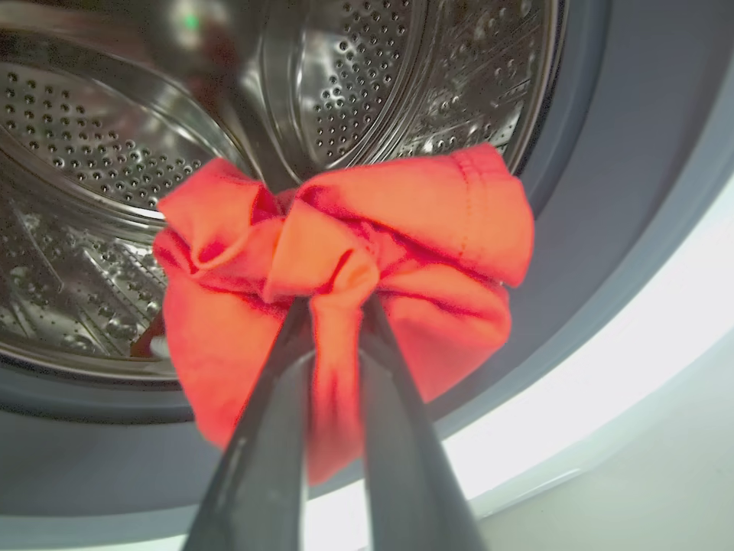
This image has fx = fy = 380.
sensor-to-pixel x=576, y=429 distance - 264 millimeters
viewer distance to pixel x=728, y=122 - 129 millimeters
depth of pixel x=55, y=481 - 150 millimeters
